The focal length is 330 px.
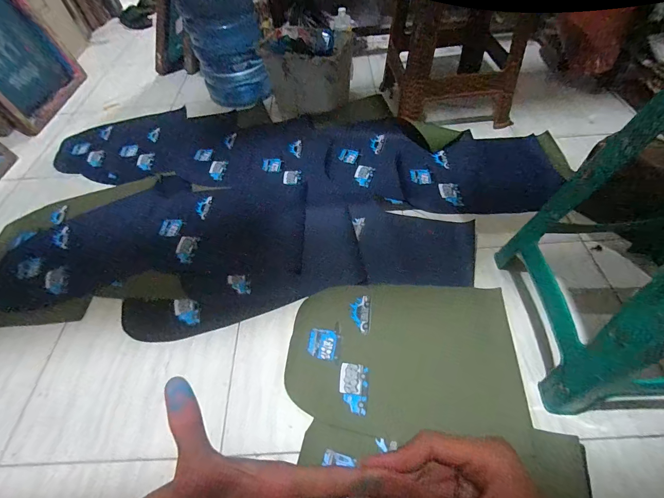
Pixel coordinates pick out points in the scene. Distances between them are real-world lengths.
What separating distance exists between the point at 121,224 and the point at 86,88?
1.097m

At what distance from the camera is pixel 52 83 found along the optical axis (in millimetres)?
1403

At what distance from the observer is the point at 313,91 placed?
41.70 inches

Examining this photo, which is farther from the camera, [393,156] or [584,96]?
[584,96]

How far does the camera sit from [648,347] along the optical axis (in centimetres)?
40.3

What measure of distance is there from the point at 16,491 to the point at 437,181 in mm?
1094

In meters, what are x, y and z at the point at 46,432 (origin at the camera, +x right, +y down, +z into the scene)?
(-0.537, 0.345, 0.617)

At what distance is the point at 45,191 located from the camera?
1155 millimetres

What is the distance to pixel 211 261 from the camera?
2.678 ft

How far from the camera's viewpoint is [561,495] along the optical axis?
491 mm

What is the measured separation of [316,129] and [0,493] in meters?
1.111

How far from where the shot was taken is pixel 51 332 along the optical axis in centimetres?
73.5

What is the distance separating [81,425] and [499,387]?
0.782 meters

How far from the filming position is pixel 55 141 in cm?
126.0

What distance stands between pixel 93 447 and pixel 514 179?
3.677ft

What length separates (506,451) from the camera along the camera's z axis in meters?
0.213

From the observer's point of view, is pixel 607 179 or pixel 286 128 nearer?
pixel 607 179

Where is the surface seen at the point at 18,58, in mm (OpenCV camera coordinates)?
(-1221, -741, 1277)

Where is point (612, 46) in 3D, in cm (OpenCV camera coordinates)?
(88.2, -63.6, 102.9)

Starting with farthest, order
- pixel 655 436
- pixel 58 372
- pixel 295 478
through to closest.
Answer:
1. pixel 58 372
2. pixel 655 436
3. pixel 295 478

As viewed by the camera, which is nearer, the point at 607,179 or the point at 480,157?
the point at 607,179

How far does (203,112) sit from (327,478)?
1377 millimetres

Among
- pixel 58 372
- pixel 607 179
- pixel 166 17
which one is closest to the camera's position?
pixel 607 179
